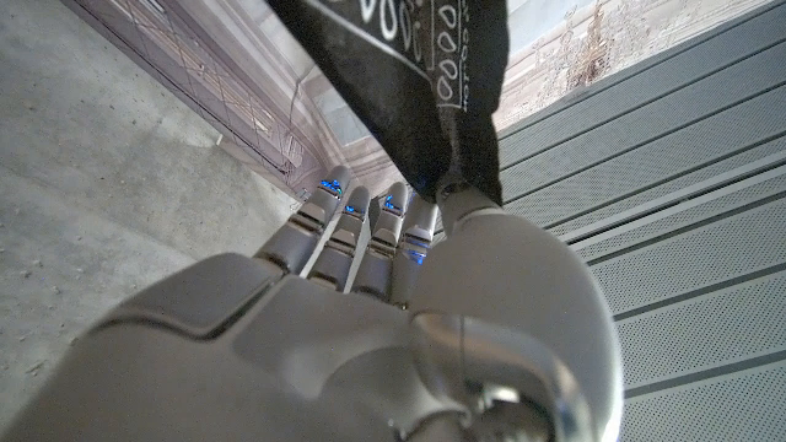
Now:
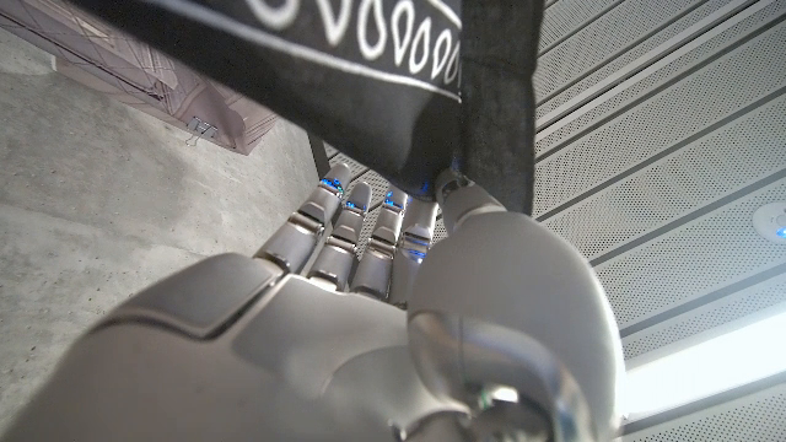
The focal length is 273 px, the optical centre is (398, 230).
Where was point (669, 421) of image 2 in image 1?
out of view
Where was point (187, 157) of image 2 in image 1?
[282, 215]
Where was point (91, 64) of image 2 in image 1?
[249, 146]
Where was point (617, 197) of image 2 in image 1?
[683, 316]
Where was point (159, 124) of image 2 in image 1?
[268, 186]
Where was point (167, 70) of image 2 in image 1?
[297, 154]
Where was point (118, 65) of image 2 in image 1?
[266, 148]
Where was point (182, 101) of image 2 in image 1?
[299, 176]
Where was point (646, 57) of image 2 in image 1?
[708, 181]
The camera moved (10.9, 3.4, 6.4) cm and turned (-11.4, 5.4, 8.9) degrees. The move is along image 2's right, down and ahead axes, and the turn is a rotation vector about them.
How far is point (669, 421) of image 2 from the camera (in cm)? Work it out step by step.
Same point in image 1: out of view, so can't triangulate
Depth ≈ 70.4 cm
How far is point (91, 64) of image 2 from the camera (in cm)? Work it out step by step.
Same point in image 1: (249, 146)
Lens distortion: small, but non-square pixels can throw off triangulation
Depth ≈ 46.7 cm
